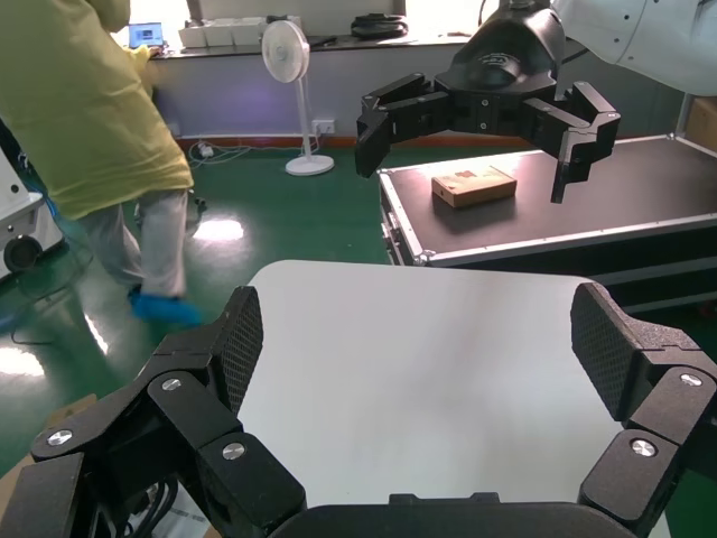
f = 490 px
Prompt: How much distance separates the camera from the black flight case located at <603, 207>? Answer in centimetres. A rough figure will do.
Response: About 146cm.

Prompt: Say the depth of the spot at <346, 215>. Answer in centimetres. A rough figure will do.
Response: About 277cm.

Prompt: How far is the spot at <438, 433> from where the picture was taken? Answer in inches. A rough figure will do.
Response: About 21in.

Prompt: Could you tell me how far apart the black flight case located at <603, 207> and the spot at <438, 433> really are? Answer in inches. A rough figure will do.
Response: About 47in.

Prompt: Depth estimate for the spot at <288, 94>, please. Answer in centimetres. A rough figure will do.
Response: About 353cm.

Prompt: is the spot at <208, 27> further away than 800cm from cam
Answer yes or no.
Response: No.

